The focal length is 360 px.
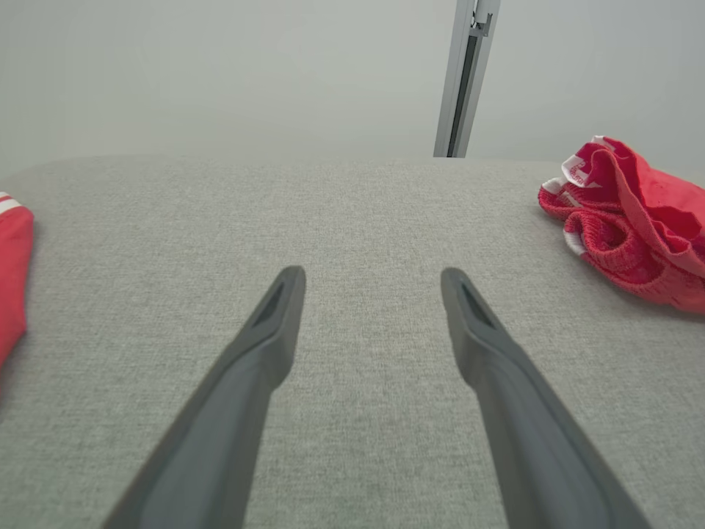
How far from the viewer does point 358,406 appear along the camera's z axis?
0.17 m

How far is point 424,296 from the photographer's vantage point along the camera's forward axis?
220mm

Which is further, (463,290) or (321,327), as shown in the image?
(321,327)

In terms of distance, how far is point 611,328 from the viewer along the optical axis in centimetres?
19.9

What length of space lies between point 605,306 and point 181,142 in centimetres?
74.2

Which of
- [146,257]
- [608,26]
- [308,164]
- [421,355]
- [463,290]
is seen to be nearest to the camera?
[463,290]

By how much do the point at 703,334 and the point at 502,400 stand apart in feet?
0.73

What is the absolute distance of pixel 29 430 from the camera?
16.4 cm

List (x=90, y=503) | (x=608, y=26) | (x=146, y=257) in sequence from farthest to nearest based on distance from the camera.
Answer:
(x=608, y=26) → (x=146, y=257) → (x=90, y=503)

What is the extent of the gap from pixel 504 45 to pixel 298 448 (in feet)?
2.34

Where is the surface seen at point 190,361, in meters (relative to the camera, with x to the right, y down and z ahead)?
(-0.081, 0.049, 0.189)

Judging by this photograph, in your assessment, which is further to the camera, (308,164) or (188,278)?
(308,164)

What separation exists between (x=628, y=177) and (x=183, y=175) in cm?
38.5

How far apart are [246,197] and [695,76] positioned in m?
0.88

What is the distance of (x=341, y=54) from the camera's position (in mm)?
613

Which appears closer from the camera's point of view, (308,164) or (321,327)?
(321,327)

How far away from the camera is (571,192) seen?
26.6cm

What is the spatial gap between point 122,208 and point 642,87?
877 mm

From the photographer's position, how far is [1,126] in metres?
0.69

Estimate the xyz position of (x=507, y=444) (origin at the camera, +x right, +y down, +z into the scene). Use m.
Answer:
(0.027, 0.032, 0.062)

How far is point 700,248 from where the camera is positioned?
0.601 feet

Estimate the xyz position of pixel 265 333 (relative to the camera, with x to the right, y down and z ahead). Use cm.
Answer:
(-1.9, 1.5, 8.1)

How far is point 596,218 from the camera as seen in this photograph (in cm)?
23.2
